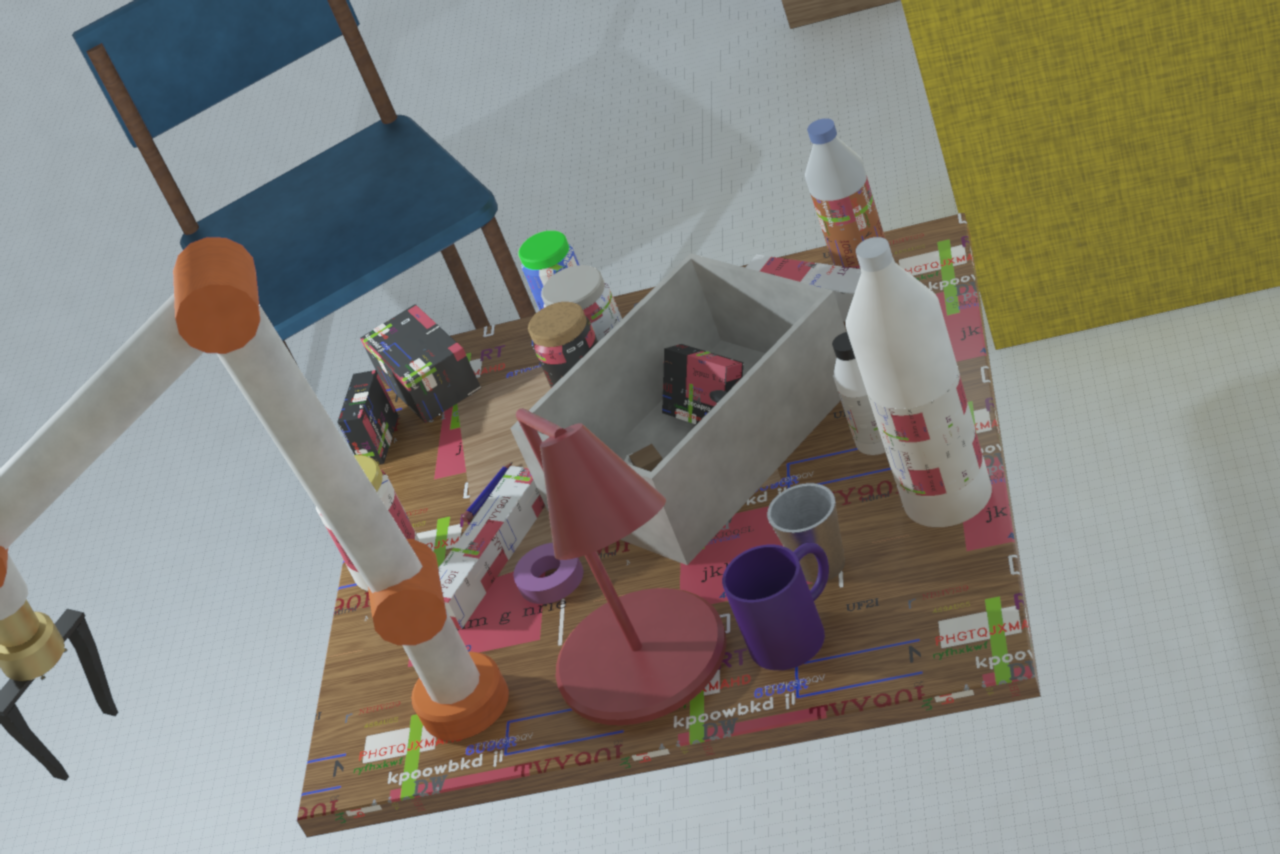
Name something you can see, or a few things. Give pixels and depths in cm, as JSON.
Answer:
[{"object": "mug", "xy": [777, 604], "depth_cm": 206.8}, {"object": "cup", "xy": [809, 525], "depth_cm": 220.9}]

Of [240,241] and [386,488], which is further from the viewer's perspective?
[240,241]

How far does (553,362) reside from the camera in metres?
2.419

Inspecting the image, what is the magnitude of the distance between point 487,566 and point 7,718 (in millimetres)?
517

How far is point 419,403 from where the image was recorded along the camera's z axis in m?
2.568

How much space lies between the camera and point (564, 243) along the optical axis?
8.391 feet

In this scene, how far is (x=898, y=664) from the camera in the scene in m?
2.081

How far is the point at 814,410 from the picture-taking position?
92.96 inches

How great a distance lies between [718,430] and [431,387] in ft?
1.462

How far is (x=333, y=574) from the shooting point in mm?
3698

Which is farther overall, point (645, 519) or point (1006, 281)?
point (1006, 281)

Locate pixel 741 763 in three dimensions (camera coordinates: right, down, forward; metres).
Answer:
(0.139, 0.462, 3.117)

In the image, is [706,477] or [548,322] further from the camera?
[548,322]

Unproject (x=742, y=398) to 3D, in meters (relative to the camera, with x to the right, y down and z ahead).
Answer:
(0.102, -0.028, 2.269)

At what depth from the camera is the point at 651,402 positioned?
8.094 ft

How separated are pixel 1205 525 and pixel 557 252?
1.141m

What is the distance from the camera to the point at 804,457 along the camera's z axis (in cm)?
233.9

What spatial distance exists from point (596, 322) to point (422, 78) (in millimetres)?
2521
